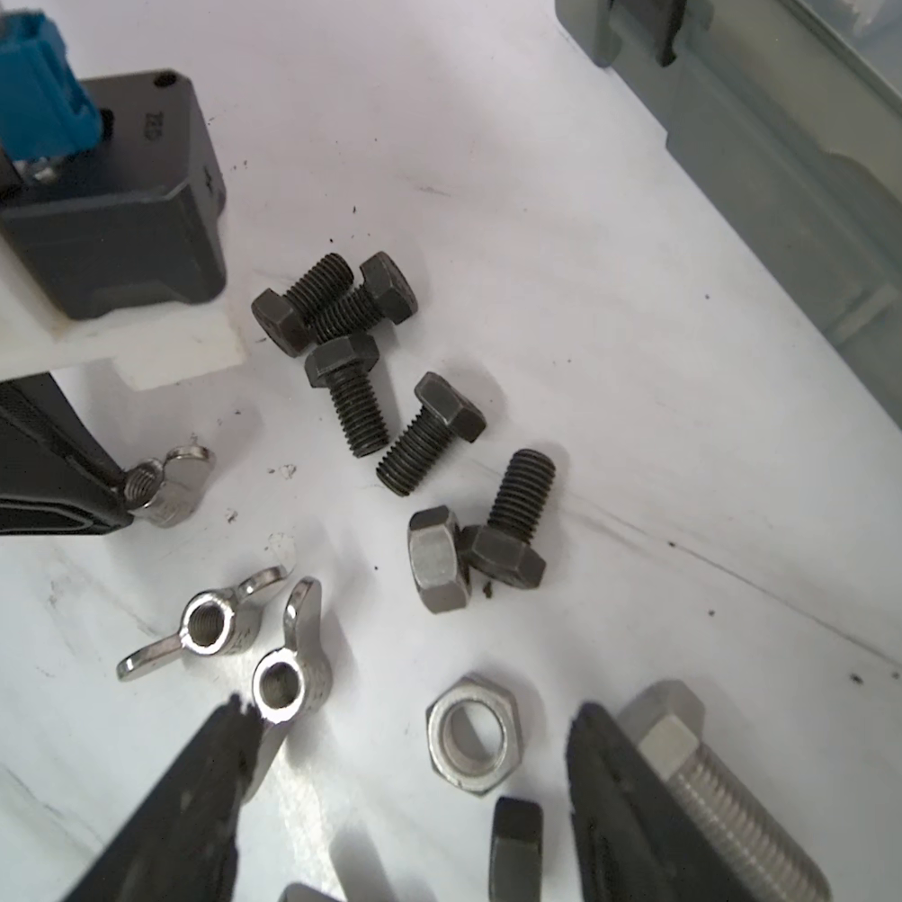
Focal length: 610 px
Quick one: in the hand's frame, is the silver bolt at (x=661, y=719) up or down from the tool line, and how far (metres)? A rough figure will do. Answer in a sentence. In the tool frame, the vertical correction needed to align with the silver bolt at (x=661, y=719) is 0.04 metres down.
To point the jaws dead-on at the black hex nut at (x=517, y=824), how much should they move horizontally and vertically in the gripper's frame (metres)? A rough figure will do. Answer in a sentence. Shift 0.03 metres to the right and 0.07 metres down.
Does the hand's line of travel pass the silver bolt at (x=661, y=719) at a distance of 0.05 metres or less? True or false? false
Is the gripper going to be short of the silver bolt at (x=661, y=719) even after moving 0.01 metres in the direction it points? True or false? true
